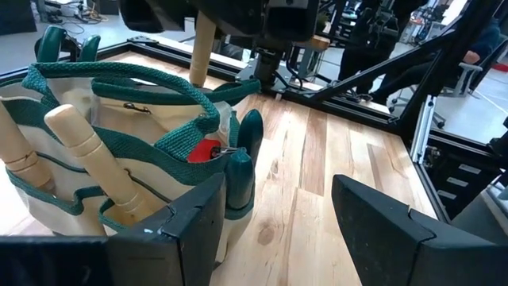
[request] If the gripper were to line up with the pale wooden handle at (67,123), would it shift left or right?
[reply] left
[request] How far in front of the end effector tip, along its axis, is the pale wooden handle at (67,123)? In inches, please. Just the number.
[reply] 0.7
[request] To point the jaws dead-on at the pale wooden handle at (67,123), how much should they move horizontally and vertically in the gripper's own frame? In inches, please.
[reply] left by 3.9 and up by 1.0
